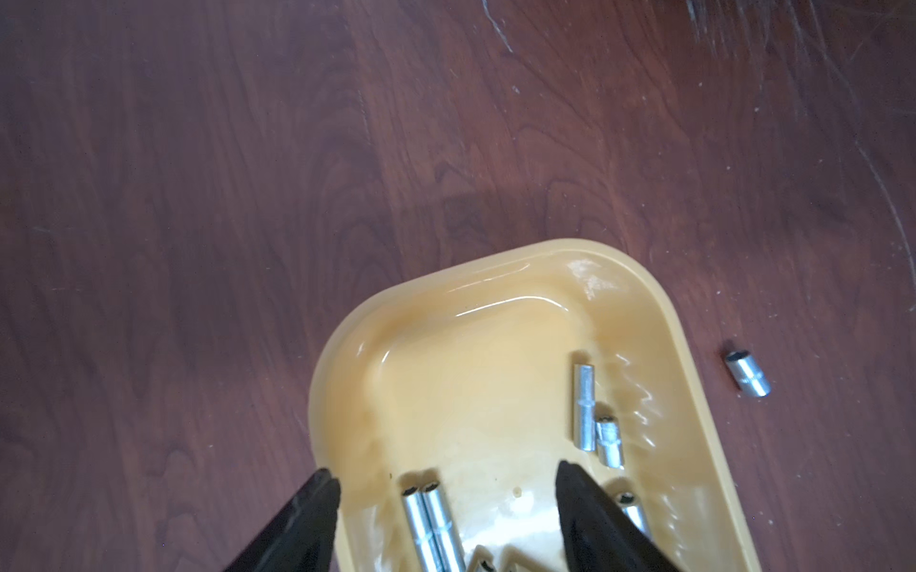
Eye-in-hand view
(1) For the long slim socket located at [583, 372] to end up at the shallow yellow plastic storage box located at [443, 380], does it shift right or left?
A: right B: left
Solution: B
(2) Does the gripper undershoot the shallow yellow plastic storage box located at [443, 380] with its fingertips when it advances 40 mm in its pointing direction?
A: No B: Yes
Solution: B
